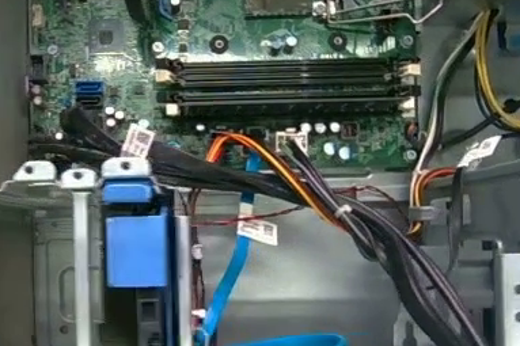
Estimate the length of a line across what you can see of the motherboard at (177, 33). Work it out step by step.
Real span ~ 24.5 cm
Edges: (30, 32), (417, 35)
Span in the image = sqrt((417 - 30)**2 + (35 - 32)**2) = 387 px
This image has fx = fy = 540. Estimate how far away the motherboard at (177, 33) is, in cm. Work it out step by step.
Depth = focal length * real span / span in the image = 540 * 24.5 / 387 = 34.2 cm
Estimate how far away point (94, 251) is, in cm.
20.8
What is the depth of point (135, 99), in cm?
34.0
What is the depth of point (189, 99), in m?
0.33
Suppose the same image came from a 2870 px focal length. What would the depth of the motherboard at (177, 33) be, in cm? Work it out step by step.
Depth = focal length * real span / span in the image = 2870 * 24.5 / 387 = 181.7 cm
